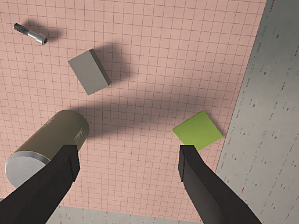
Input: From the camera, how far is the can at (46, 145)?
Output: 22.8 centimetres from the camera.
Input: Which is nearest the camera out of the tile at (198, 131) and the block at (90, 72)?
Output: The nearer one is the block.
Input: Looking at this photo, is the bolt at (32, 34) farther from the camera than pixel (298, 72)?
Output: no
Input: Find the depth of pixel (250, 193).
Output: The camera is 118.6 centimetres from pixel (250, 193).
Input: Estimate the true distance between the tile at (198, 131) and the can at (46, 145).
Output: Best guess: 22.6 centimetres.
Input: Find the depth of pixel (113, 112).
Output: The depth is 32.1 centimetres.
